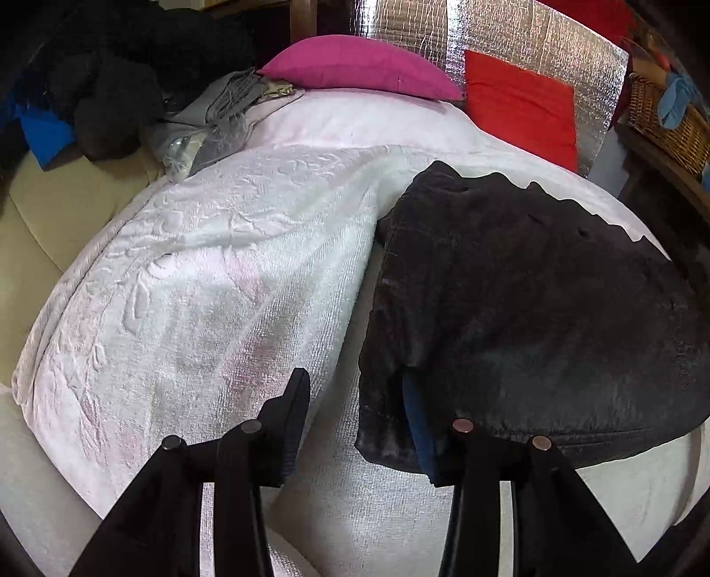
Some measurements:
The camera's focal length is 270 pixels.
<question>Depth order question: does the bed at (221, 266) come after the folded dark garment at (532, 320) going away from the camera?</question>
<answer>Yep.</answer>
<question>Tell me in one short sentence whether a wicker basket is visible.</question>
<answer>Yes, there is a wicker basket at the upper right.</answer>
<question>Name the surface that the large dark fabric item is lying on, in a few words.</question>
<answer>A bed with pale covers</answer>
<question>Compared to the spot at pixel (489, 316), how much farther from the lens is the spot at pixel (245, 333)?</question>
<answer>5.3 centimetres.</answer>
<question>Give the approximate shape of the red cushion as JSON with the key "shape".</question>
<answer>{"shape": "square"}</answer>
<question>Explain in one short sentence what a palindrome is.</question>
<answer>A palindrome is a word or phrase that reads the same forwards and backwards.</answer>
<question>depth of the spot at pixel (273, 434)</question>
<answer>7.3 centimetres.</answer>
